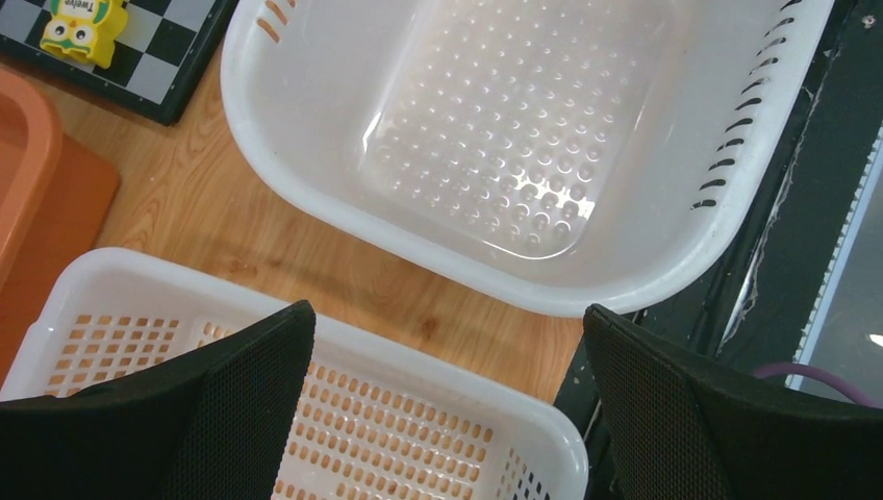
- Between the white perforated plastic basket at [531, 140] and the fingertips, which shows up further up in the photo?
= the white perforated plastic basket at [531, 140]
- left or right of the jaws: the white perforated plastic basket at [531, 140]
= right
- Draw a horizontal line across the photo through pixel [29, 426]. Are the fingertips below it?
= no
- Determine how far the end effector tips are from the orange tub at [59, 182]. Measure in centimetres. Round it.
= 34
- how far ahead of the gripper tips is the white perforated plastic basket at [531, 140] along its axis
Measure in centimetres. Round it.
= 24
